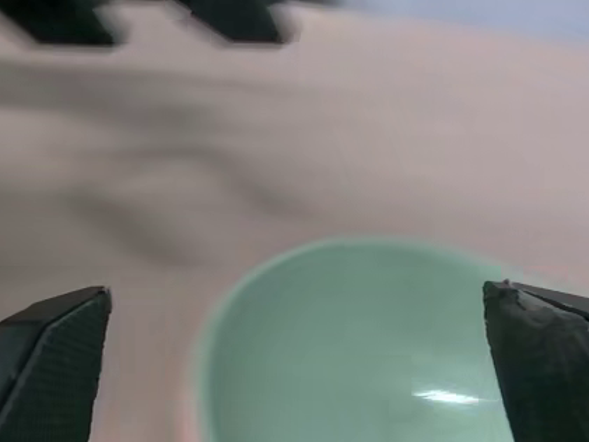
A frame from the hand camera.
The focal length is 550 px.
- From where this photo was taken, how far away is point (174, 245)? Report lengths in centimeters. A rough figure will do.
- 27 centimeters
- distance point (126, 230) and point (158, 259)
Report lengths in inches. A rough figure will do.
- 1 inch
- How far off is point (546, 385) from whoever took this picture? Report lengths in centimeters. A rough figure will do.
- 8 centimeters
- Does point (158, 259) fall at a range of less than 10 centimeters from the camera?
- No
